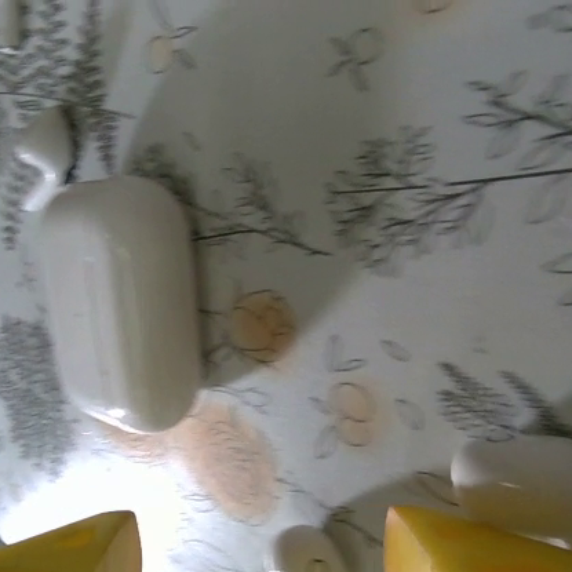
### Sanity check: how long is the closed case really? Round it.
0.06 metres

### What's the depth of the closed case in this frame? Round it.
0.11 metres

